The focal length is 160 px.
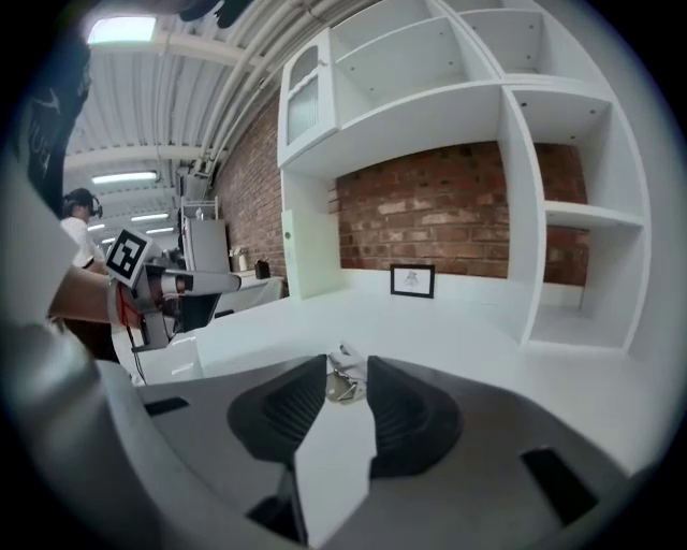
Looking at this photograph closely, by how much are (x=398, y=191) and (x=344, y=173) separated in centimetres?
25.0

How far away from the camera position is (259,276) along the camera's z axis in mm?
1145

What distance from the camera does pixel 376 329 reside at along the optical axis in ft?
1.160

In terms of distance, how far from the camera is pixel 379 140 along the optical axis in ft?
1.309

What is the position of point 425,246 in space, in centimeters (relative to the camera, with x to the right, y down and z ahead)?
(30.3, -10.6, 57.1)

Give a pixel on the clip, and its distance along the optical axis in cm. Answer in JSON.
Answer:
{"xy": [341, 386], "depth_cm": 18.3}

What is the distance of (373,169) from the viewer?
632mm

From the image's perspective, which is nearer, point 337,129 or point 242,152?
point 337,129

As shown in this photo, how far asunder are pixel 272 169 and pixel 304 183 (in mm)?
816

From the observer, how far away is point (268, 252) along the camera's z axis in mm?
1333

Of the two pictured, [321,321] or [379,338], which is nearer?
[379,338]

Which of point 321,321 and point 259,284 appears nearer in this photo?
point 321,321

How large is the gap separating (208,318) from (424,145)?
702 mm

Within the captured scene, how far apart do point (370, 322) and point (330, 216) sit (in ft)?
1.557

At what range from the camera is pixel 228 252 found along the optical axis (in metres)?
2.061

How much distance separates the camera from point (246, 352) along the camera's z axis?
10.86 inches

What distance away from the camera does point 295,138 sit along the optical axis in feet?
1.482

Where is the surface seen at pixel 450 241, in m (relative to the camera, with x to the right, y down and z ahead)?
(0.373, -0.119, 0.512)
